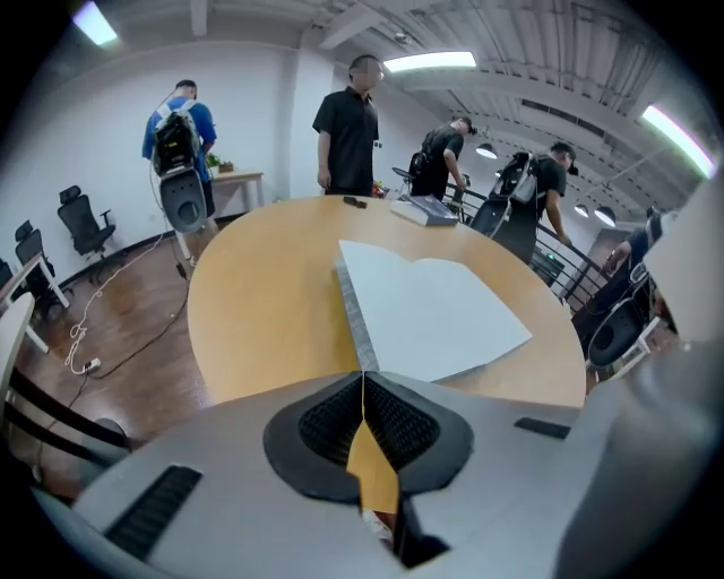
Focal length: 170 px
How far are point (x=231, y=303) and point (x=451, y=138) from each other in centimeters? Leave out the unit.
223.6
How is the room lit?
It is brightly lit by white ceiling lights.
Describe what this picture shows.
A gripper faces a round wooden table with an open blank book on it, while several people, some wearing backpack-like gear, stand around the room behind it.
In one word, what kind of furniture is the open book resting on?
Table
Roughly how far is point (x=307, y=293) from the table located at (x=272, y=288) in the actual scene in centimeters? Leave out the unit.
5.2
